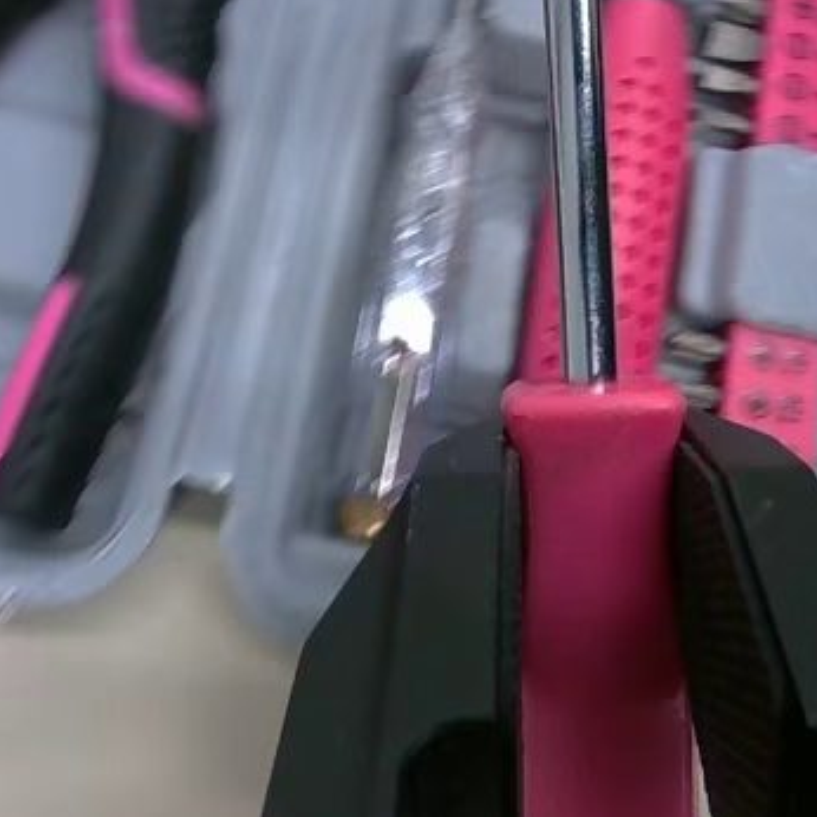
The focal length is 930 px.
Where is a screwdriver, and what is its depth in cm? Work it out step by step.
Pixel: (414, 286)
Opposite edges: (399, 160), (471, 173)
Size in the image = sqrt((471 - 399)^2 + (173 - 160)^2) = 73 px
Physical size: about 1.1 cm
Depth = focal length * physical size / size in the image = 930 * 1.1 / 73 = 14.0 cm
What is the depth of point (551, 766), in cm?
8.8
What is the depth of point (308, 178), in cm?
13.7
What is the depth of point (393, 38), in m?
0.140
